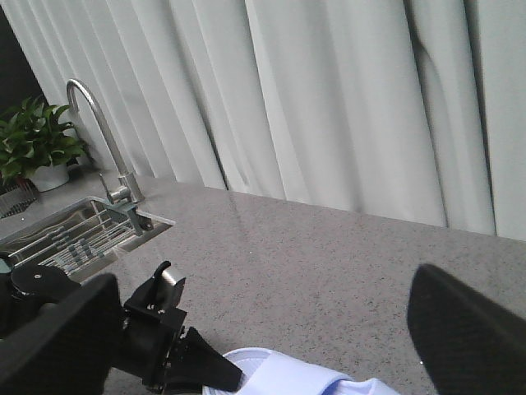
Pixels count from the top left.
### What is the remaining forward travel for the fingers to reach the slippers at pixel (288, 374)? (in centimetres) Tell me briefly.
19.6 cm more.

### How far to the side of the end effector does the slippers at pixel (288, 374) lie? (in centimetres) Tell me briefly.
Best guess: 2.3 cm right.

### Please tell me how far I should go up or down in the tool frame to center on the slippers at pixel (288, 374). (in centimetres) Answer in a sentence.
You need 22.6 cm down.

